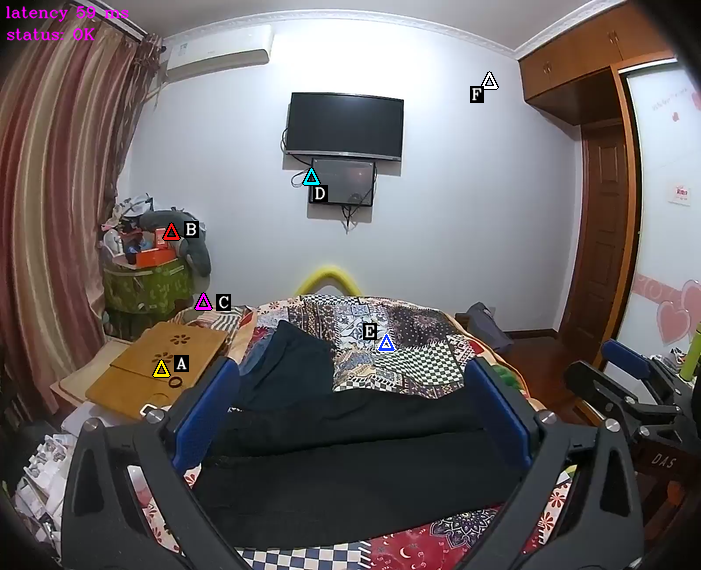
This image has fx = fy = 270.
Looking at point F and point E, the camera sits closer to point E.
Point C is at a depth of 1.8 m.
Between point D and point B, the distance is 1.0 m.
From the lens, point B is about 1.4 m away.
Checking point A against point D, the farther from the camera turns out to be point D.
